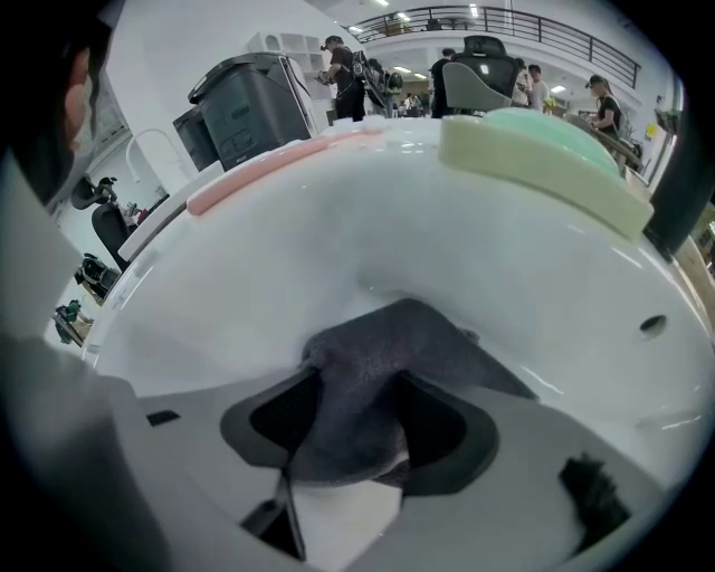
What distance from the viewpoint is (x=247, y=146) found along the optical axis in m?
0.703
